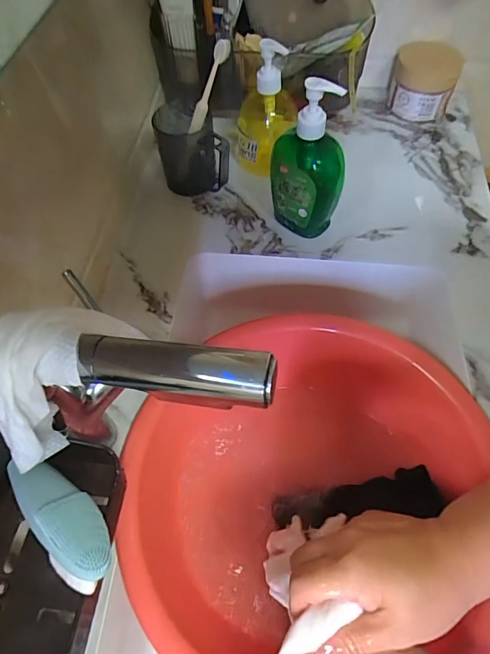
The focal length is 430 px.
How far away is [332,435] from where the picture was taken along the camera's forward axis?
544 mm

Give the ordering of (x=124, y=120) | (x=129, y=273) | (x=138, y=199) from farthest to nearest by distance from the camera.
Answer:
(x=124, y=120) → (x=138, y=199) → (x=129, y=273)

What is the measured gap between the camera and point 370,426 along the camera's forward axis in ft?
1.709

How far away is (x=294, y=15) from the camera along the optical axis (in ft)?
2.315

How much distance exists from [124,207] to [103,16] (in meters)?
0.268

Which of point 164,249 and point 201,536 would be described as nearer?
point 201,536

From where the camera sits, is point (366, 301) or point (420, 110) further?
point (420, 110)

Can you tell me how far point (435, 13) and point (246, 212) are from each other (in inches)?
16.52

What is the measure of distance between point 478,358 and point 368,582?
29.3cm

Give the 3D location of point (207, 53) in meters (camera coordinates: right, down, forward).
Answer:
(-0.058, -0.414, 0.650)

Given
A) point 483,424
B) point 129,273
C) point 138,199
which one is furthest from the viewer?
point 138,199

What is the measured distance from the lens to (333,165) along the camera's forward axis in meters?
0.496

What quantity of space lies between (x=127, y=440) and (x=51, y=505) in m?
0.151

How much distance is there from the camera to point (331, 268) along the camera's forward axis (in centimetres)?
56.0

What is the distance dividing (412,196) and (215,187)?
0.913 feet

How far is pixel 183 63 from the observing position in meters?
0.648

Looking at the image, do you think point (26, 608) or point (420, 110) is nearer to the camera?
point (26, 608)

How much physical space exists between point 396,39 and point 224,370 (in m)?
0.677

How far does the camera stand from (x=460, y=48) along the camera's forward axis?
635mm

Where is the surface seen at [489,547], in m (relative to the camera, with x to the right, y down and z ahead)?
(0.152, 0.137, 0.267)

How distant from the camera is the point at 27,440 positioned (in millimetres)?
276

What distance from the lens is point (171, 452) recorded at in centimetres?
47.5

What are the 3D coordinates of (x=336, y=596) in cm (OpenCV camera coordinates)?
(5.8, 17.1, 27.2)
